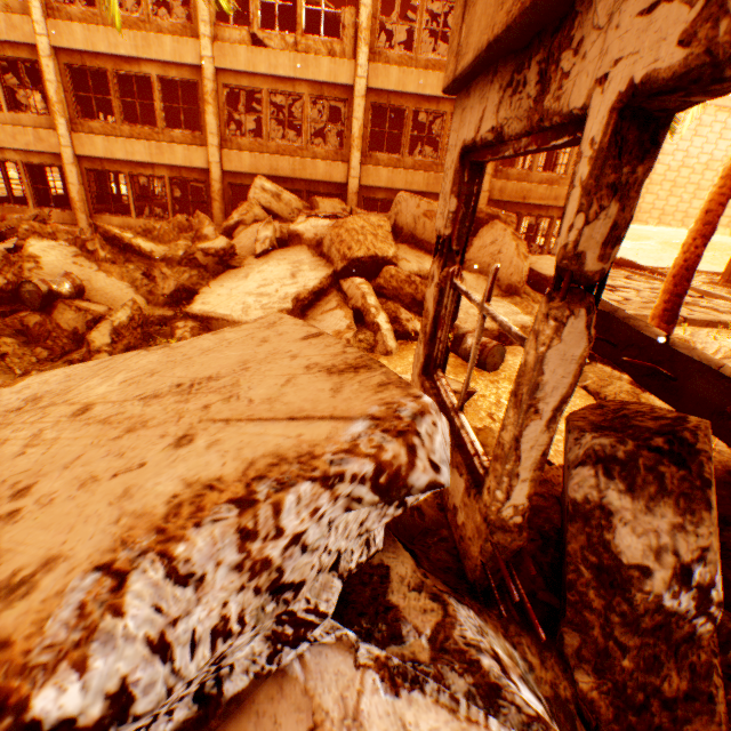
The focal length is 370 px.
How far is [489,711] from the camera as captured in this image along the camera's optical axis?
116cm

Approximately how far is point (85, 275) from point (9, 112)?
33.4 feet

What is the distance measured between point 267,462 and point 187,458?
11.2 inches

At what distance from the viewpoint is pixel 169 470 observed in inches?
42.2

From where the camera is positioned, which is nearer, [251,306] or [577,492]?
[577,492]

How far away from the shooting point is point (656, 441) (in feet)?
5.35

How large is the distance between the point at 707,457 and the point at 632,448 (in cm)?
33

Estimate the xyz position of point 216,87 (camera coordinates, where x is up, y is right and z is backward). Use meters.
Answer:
(9.35, -5.01, -12.28)

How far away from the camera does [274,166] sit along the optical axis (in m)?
13.3

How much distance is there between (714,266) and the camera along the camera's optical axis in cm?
3117

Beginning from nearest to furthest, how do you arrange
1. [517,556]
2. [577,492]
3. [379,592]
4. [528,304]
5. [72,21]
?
[379,592] < [577,492] < [517,556] < [528,304] < [72,21]

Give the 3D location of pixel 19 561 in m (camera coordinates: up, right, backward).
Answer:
(-0.48, -0.84, -0.89)

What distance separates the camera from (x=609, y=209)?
1125 mm

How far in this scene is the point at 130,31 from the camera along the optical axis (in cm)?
1153

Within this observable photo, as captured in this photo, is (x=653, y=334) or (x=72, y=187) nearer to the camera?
(x=653, y=334)

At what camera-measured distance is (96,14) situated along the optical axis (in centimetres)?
1141

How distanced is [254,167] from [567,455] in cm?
1473

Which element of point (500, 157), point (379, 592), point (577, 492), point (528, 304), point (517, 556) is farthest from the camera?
point (528, 304)

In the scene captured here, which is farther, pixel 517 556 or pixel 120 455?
pixel 517 556

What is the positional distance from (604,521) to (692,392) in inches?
61.8

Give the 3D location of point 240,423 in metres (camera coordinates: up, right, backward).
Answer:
(-0.19, -0.41, -1.21)

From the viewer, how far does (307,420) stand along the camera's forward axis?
1129mm

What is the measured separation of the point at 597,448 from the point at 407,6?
90.3 feet
